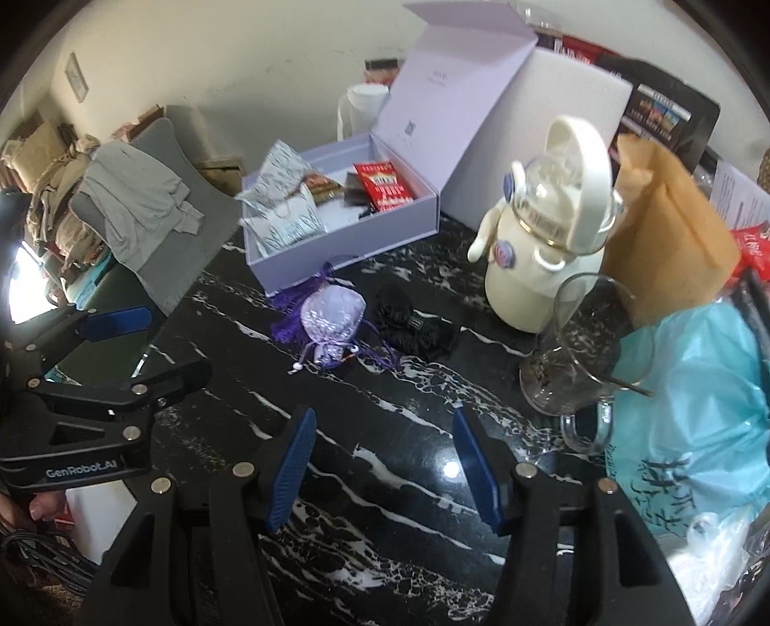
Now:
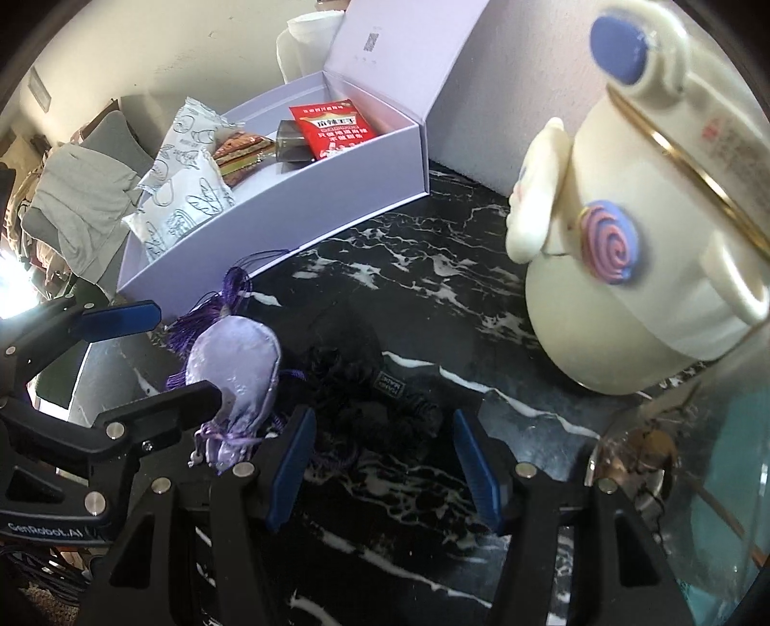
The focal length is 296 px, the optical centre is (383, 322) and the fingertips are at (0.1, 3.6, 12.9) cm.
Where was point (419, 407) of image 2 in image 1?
[429, 331]
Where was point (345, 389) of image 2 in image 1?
[394, 325]
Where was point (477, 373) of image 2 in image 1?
[461, 322]
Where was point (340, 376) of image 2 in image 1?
[391, 319]
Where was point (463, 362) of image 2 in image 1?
[453, 317]
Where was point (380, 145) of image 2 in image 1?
[416, 205]
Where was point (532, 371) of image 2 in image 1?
[488, 322]
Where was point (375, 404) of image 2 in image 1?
[408, 333]
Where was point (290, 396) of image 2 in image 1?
[364, 329]
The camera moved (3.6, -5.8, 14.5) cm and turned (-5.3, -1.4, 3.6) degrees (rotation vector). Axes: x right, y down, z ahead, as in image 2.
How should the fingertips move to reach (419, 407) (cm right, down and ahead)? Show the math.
Same point in image 1: (429, 331)
Lens distortion: small
Corrected for the turn = (429, 331) rotated by (5.3, 1.4, -3.6) degrees = (436, 300)
Parallax in y = 300 - 407 = -107 px
Pixels from centre = 300 - 322 = -22 px
Depth = (focal length × move down - pixels from centre × move ahead) / parallax = (296 × (-5.8) - (-22) × 14.5) / (-107) = (-1716.8 - (-319)) / (-107) = -1397.8 / (-107) = 13.1 cm
Right of the camera = (x - centre x) × depth / focal length = (419 - 383) × 13.1 / 296 = 1.6 cm
Down from the camera = (y - centre y) × depth / focal length = (407 - 322) × 13.1 / 296 = 3.8 cm
From the fingertips = (right, down, depth) - fingertips = (1.6, 3.8, 13.1) - (0.1, 3.6, 12.9) = (1.5, 0.2, 0.2) cm
Between the fingers? yes
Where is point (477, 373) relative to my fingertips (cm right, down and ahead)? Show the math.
Same point in image 1: (461, 322)
Lens distortion: small
Corrected for the turn = (461, 322) rotated by (5.3, 1.4, -3.6) degrees = (468, 289)
Parallax in y = 289 - 373 = -84 px
Pixels from centre = 289 - 322 = -33 px
Depth = (focal length × move down - pixels from centre × move ahead) / parallax = (296 × (-5.8) - (-33) × 14.5) / (-84) = (-1716.8 - (-478.5)) / (-84) = -1238.3 / (-84) = 14.7 cm
Right of the camera ≈ 4.9 cm
Down from the camera ≈ 2.7 cm
From the fingertips = (right, down, depth) - fingertips = (4.9, 2.7, 14.7) - (0.1, 3.6, 12.9) = (4.8, -0.9, 1.8) cm
Between the fingers? no
